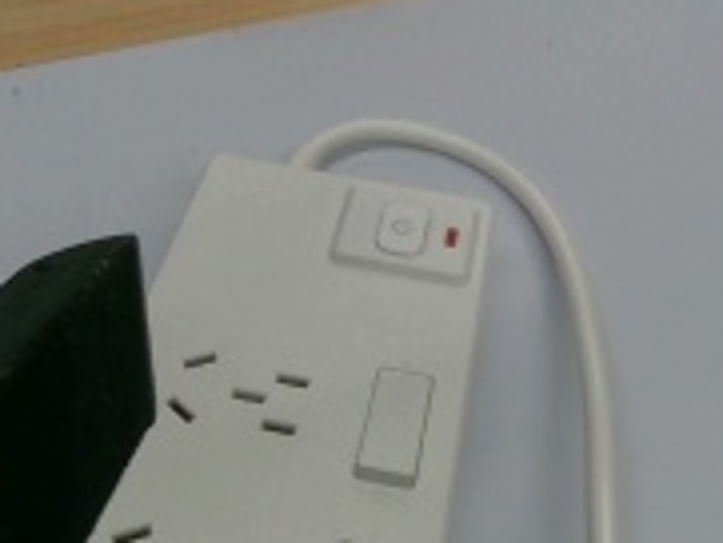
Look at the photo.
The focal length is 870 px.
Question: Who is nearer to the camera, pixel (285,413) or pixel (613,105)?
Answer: pixel (285,413)

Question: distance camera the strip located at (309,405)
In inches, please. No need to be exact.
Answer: 8

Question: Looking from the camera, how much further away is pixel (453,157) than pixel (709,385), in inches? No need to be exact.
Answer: 2

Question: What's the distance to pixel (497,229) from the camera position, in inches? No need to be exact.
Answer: 11

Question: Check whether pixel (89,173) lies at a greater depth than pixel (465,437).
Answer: yes

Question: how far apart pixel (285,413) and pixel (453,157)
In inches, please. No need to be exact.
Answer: 5

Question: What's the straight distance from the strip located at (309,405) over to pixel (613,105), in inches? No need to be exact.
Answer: 7

